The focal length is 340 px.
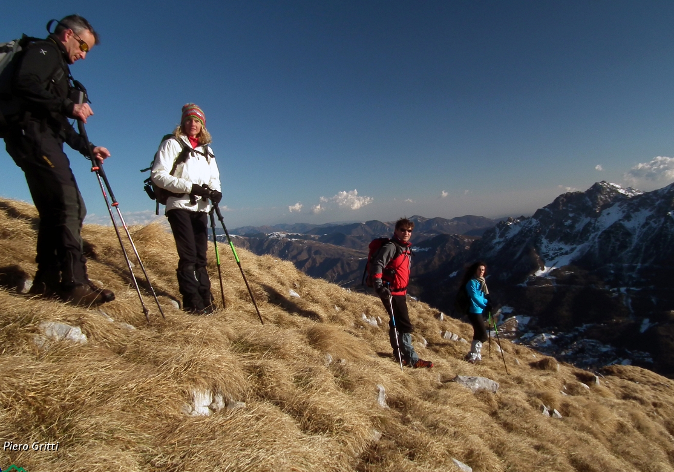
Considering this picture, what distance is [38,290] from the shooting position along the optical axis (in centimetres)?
481

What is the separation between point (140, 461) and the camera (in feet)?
9.11

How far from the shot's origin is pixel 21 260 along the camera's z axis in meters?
6.32

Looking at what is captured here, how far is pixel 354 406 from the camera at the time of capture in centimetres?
448

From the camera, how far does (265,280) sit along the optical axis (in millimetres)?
11204

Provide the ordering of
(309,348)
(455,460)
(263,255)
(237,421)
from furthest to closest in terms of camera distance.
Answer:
(263,255) → (309,348) → (455,460) → (237,421)

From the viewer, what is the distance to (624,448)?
7.99 m

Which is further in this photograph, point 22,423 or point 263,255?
point 263,255

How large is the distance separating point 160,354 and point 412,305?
12728mm

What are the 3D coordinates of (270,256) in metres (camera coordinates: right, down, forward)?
(-2.89, 0.90, 14.80)

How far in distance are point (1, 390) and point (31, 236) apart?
6.09m

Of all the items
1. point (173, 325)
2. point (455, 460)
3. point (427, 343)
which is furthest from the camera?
point (427, 343)

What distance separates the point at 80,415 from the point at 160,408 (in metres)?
0.65

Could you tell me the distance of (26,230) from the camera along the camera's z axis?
7523 millimetres

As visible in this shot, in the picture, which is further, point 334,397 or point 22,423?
point 334,397

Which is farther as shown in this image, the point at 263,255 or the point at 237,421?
the point at 263,255

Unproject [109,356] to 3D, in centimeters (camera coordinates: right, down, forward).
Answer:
(-255, 135, 387)

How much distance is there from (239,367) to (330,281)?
421 inches

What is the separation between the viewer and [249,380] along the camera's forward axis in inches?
172

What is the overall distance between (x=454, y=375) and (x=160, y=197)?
7.64 metres

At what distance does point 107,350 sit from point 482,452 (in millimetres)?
4950

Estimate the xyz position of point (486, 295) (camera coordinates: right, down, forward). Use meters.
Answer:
(5.15, 2.07, 11.63)

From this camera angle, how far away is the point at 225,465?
2.90m
